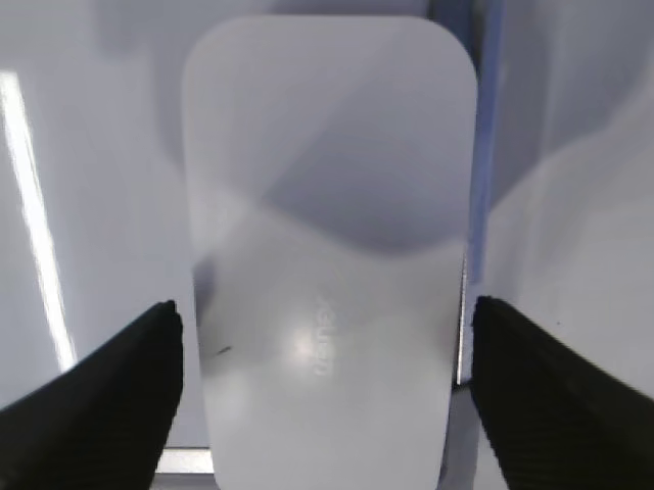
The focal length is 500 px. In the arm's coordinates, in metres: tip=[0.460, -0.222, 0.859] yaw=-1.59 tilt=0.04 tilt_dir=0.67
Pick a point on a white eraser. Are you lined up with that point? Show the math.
White eraser: pixel (328, 236)
Going straight down, the gripper lands at: (324, 331)
Offset right in the image ≈ 0.001 m
Offset up in the image ≈ 0.025 m
Image right, in the arm's axes = (cos(yaw), sin(yaw)) = (cos(-1.59), sin(-1.59)) = (-0.019, -1.000)
Image up, in the arm's axes = (-sin(yaw), cos(yaw)) = (1.000, -0.019)
Move = offset right × image right + offset up × image up = 0.001 × (-0.019, -1.000) + 0.025 × (1.000, -0.019) = (0.025, -0.001) m
Goal = tip + move = (0.460, -0.222) + (0.025, -0.001) = (0.485, -0.223) m
Length of the move = √(0.025² + (-0.001)²) = 0.025 m
Lined up (within 0.02 m)? 0.025 ≥ 0.02, so no
